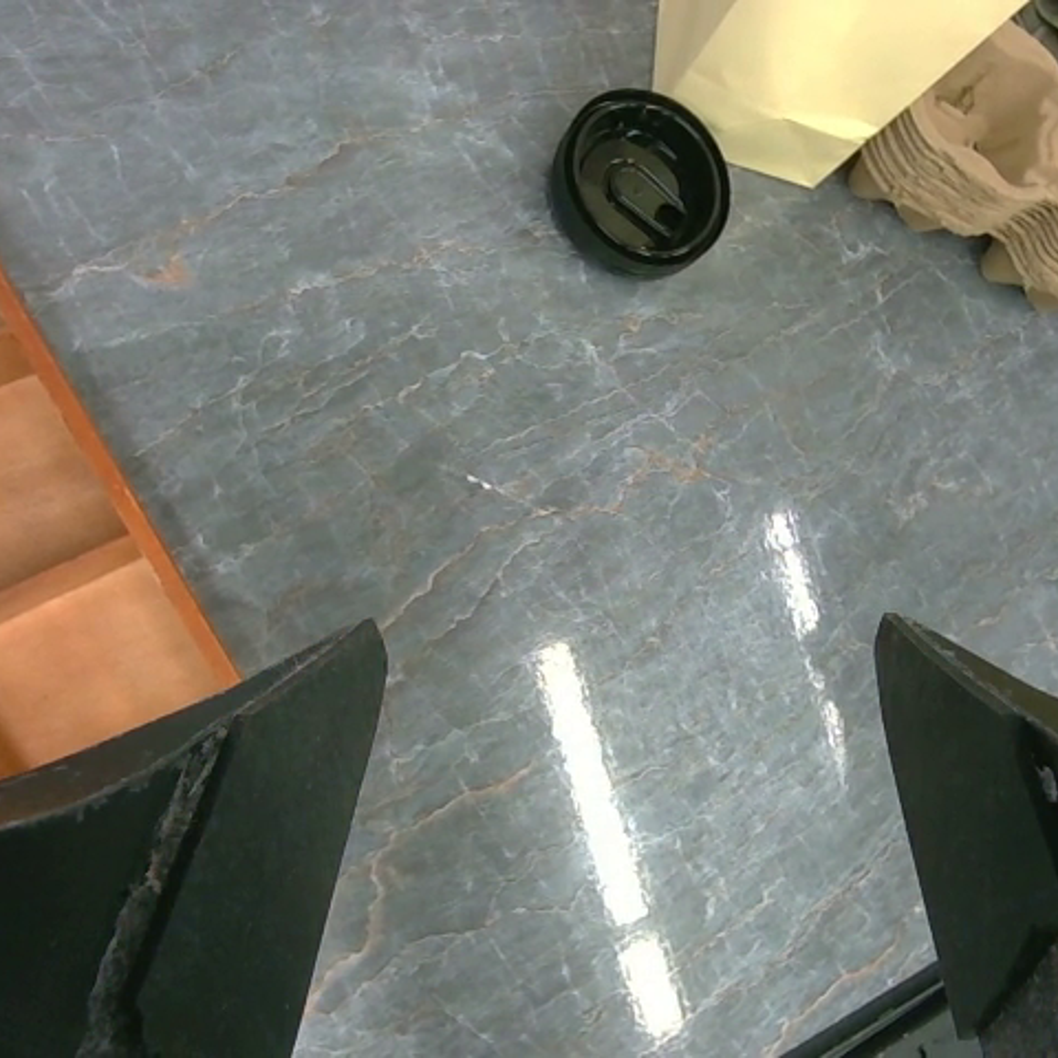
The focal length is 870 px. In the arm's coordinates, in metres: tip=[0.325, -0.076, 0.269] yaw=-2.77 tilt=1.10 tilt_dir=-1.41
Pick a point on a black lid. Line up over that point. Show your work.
Black lid: pixel (640, 188)
Where the gripper would land: (416, 669)
Error right in the picture ≈ 0.098 m
Error up in the picture ≈ 0.242 m
Picture right, in the arm's axes = (cos(yaw), sin(yaw)) = (cos(-2.77), sin(-2.77)) = (-0.932, -0.363)
Picture up, in the arm's axes = (-sin(yaw), cos(yaw)) = (0.363, -0.932)
Move = error right × picture right + error up × picture up = 0.098 × (-0.932, -0.363) + 0.242 × (0.363, -0.932) = (-0.003, -0.261) m
New position = tip + move = (0.325, -0.076) + (-0.003, -0.261) = (0.322, -0.337) m
Distance to move = √((-0.003)² + (-0.261)²) = 0.261 m
Lined up to begin with (within 0.02 m)? 0.261 ≥ 0.02, so no
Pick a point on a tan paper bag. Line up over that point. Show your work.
Tan paper bag: pixel (792, 82)
Where the gripper would land: (416, 669)
Error right in the picture ≈ 0.156 m
Error up in the picture ≈ 0.281 m
Picture right, in the arm's axes = (cos(yaw), sin(yaw)) = (cos(-2.77), sin(-2.77)) = (-0.932, -0.363)
Picture up, in the arm's axes = (-sin(yaw), cos(yaw)) = (0.363, -0.932)
Move = error right × picture right + error up × picture up = 0.156 × (-0.932, -0.363) + 0.281 × (0.363, -0.932) = (-0.043, -0.319) m
New position = tip + move = (0.325, -0.076) + (-0.043, -0.319) = (0.282, -0.395) m
Distance to move = √((-0.043)² + (-0.319)²) = 0.322 m
Lined up to begin with (within 0.02 m)? 0.322 ≥ 0.02, so no
